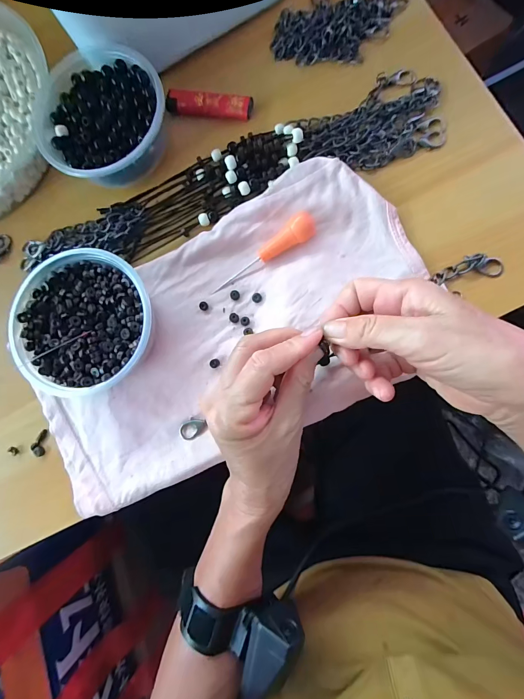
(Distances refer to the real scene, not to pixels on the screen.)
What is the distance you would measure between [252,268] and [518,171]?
228 mm

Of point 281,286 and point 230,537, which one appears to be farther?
point 281,286

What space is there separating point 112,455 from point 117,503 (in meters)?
0.04

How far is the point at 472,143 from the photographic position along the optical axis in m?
0.27

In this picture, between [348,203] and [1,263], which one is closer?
[348,203]

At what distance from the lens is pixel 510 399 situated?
16.5cm

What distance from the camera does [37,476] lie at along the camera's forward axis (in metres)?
0.37

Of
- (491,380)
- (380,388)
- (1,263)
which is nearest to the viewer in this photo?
(491,380)

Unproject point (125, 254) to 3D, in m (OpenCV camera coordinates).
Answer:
(-0.122, -0.085, 0.289)

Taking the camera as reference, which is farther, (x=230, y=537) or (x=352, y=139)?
(x=352, y=139)

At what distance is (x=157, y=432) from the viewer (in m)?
0.27

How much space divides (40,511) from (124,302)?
29.6 cm

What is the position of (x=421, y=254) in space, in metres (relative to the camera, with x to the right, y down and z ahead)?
(0.132, -0.078, 0.266)

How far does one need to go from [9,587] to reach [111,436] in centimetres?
24.5

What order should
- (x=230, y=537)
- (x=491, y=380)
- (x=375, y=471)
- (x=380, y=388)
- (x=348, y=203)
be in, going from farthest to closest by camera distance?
(x=375, y=471) → (x=348, y=203) → (x=230, y=537) → (x=380, y=388) → (x=491, y=380)

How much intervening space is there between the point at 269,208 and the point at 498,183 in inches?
7.30

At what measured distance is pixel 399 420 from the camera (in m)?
0.41

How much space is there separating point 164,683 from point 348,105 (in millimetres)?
496

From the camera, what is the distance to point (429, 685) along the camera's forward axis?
0.21 meters

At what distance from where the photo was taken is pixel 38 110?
0.27 meters

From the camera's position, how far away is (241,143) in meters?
0.29

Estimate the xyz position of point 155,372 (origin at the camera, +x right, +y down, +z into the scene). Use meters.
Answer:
(-0.091, 0.020, 0.274)

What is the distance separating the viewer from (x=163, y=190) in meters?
0.29
